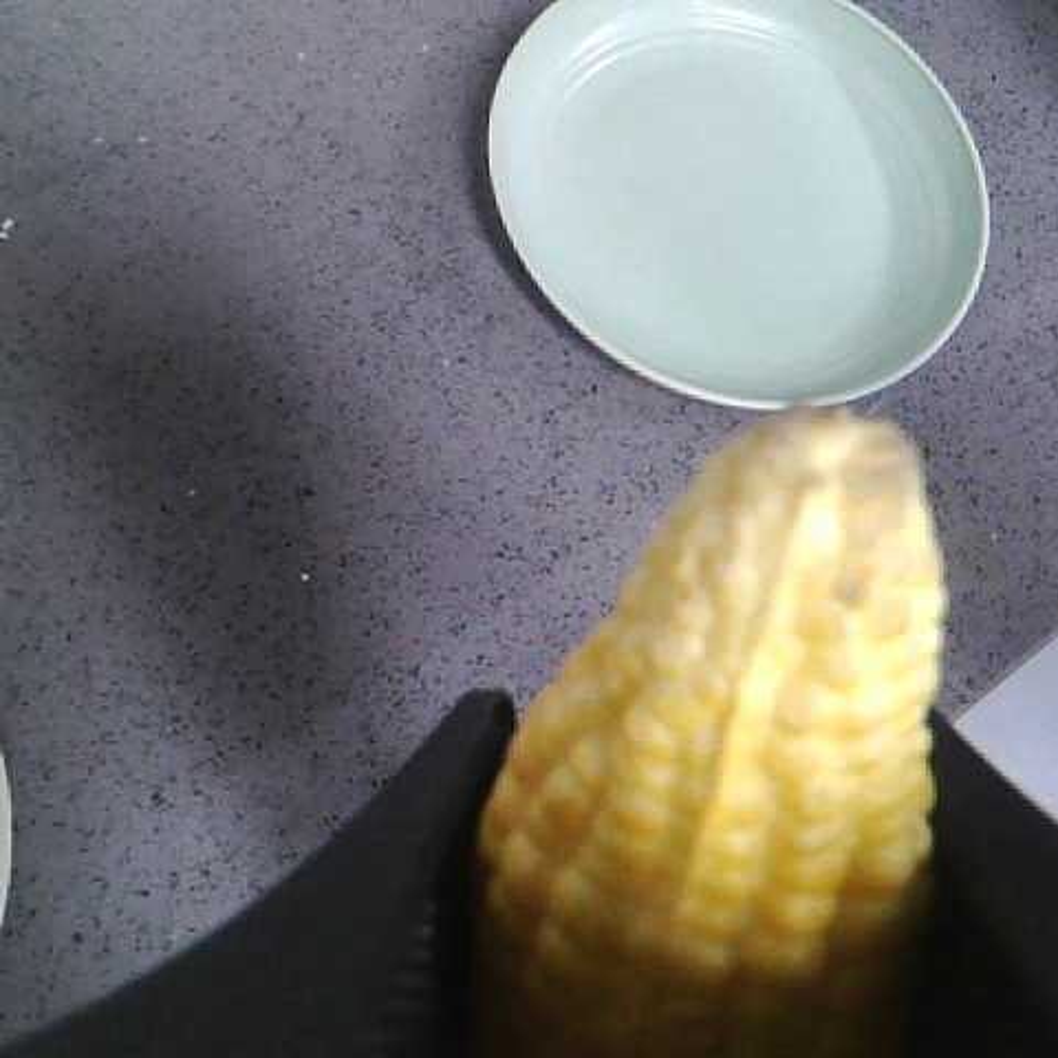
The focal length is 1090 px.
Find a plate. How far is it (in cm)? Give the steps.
Position in the image: (741, 197)
Endpoints: (499, 203), (986, 203)
Apparent size = 986 - 499 = 487 px
Physical size ≈ 19.4 cm
Depth = focal length · physical size / apparent size = 1090 · 19.4 / 487 = 43.4 cm
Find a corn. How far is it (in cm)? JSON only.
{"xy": [708, 838], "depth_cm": 8.3}
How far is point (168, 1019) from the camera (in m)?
0.065
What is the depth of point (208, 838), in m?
0.326
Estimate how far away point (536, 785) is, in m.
0.093
